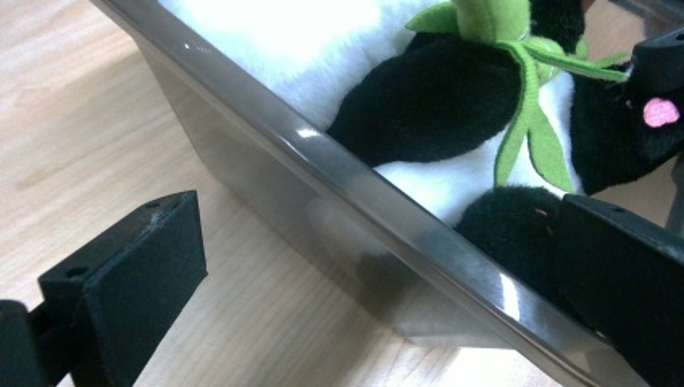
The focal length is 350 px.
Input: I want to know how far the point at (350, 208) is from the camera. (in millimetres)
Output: The depth is 83 mm.
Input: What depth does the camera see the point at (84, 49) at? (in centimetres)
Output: The depth is 25.2 cm.
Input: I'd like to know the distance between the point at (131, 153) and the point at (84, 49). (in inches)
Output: That's roughly 4.0 in.
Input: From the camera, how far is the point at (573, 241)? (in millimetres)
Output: Estimated at 80 mm.
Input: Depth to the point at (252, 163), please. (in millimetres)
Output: 152 mm or so.
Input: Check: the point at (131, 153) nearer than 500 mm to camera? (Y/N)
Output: Y.
